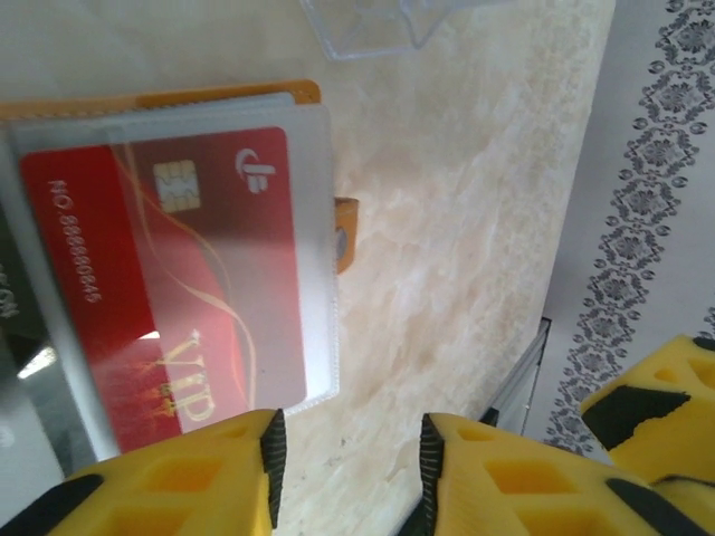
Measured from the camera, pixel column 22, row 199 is 81 mm away.
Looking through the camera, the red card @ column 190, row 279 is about 106 mm away.
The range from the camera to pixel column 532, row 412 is 707 mm.
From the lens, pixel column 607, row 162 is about 536 mm away.
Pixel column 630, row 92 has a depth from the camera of 500 mm.
